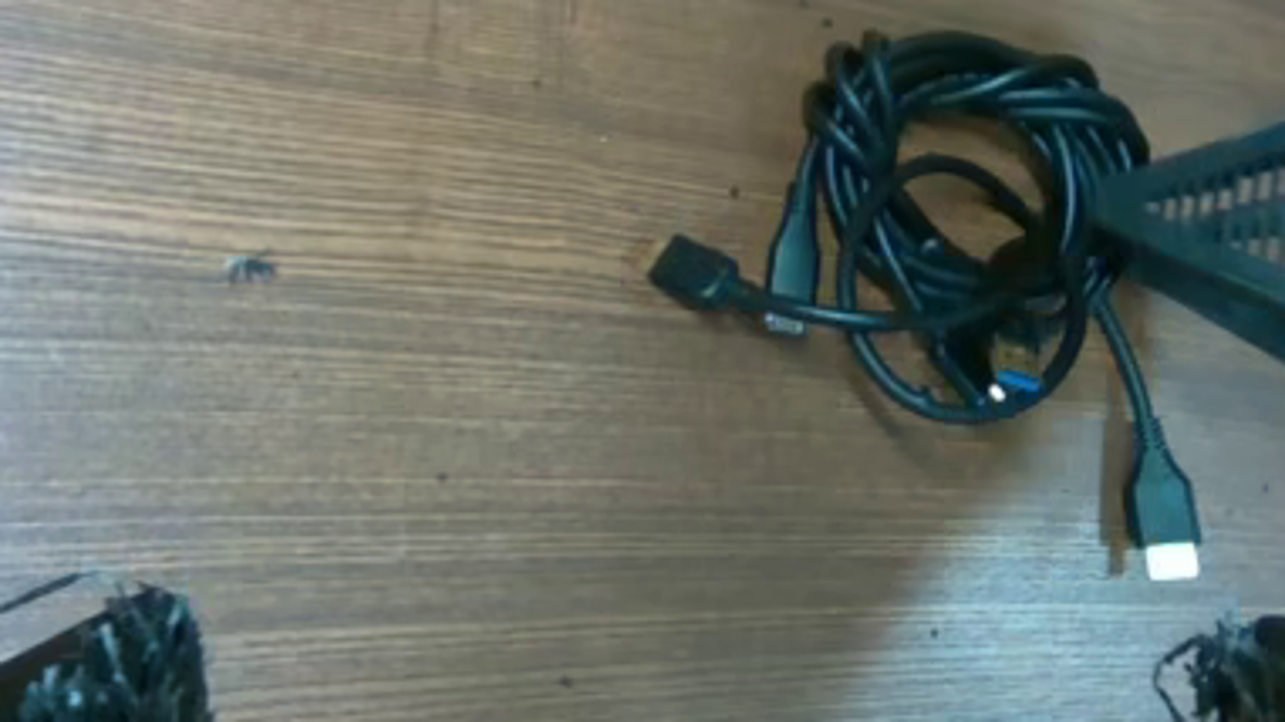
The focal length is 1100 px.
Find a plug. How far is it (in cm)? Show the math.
Position in the image: (1158, 494)
Edges: (1145, 424), (1176, 579)
Size in the image = sqrt((1176 - 1145)^2 + (579 - 424)^2) = 158 px
True size ≈ 5.0 cm
Depth = focal length * true size / size in the image = 1100 * 5.0 / 158 = 34.8 cm
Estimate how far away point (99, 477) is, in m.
0.242
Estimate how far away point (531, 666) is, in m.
0.271
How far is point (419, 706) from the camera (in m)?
0.259
